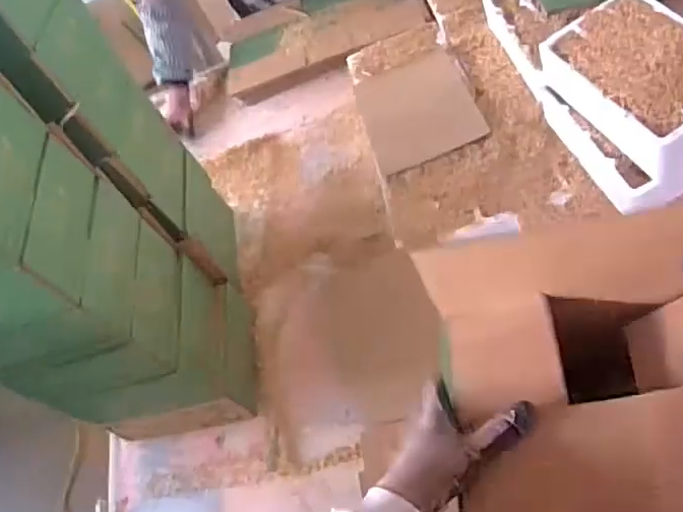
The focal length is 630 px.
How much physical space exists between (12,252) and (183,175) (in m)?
0.423

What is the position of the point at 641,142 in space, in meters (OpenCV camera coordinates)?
(0.353, -0.128, 0.665)

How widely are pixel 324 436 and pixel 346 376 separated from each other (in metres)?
0.092

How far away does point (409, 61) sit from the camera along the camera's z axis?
107.9 cm

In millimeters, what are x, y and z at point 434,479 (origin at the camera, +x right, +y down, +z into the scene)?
(66, 160, 424)

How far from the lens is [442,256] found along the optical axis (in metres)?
0.515

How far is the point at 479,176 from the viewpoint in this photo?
0.873 meters

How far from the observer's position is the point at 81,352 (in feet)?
2.203

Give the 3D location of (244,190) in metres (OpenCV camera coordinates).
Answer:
(-0.179, -0.121, 1.145)

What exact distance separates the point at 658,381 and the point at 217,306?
2.032 ft

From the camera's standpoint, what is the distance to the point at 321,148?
1.133 metres

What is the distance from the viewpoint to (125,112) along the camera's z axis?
2.662ft

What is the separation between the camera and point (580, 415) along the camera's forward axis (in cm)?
42.9

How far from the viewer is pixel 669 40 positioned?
2.218 feet

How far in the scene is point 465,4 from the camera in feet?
3.693
